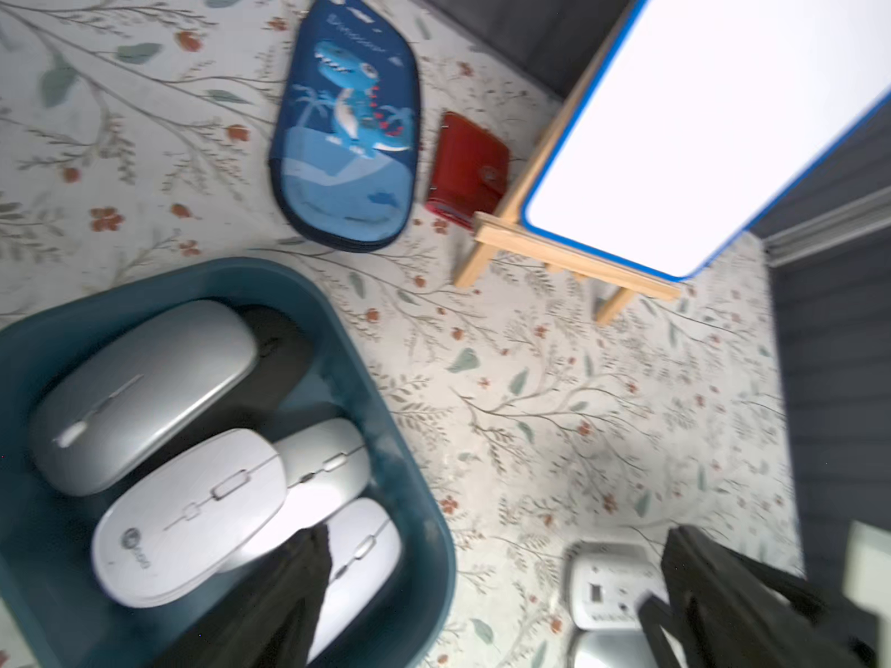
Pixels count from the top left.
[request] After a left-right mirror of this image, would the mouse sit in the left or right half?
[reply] Right.
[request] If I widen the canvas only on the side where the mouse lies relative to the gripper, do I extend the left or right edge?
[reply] Left.
